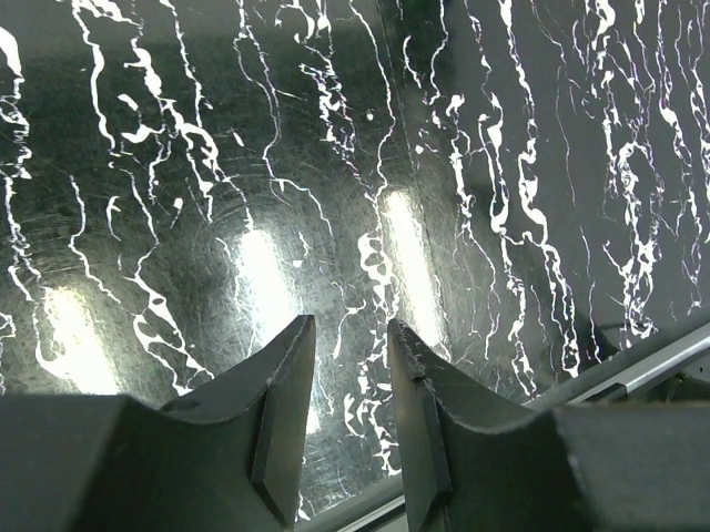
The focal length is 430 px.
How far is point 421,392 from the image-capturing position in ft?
0.269

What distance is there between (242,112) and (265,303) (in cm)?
13.3

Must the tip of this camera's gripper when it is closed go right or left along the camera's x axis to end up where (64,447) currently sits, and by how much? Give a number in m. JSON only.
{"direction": "left", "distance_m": 0.020}

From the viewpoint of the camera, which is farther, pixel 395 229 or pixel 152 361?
pixel 395 229

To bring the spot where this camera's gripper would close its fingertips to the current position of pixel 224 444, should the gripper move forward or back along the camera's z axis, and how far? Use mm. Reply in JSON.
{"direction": "back", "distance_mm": 100}

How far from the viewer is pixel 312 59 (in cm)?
31.2

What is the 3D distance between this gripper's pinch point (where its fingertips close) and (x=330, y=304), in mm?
183

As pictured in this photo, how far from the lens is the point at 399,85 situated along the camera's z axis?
34.0 centimetres

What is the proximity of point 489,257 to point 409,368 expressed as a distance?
313mm

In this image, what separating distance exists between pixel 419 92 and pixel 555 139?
152 mm

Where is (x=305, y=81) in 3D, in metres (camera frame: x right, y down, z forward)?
(-0.037, -0.136, 0.311)

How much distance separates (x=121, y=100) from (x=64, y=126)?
36mm

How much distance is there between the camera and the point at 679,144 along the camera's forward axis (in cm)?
48.3

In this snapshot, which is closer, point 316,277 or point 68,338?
point 68,338

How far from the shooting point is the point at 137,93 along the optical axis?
26.9 centimetres

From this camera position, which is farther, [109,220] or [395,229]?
[395,229]

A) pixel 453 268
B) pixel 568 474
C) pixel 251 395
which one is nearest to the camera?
pixel 568 474

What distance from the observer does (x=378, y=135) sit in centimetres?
33.7

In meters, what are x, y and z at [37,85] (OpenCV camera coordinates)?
(-0.186, -0.107, 0.249)

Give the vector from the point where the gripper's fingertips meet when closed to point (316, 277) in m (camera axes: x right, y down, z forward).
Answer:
(-0.028, -0.014, 0.176)

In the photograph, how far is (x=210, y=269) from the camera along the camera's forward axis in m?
0.294

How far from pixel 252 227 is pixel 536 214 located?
0.868ft

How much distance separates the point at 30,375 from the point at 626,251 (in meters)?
0.534

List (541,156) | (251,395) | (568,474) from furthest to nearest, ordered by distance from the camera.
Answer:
(541,156)
(251,395)
(568,474)

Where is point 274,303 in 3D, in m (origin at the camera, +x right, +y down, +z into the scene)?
(-0.059, 0.024, 0.314)

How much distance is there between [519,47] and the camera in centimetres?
38.4

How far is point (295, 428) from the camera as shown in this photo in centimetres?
9.2
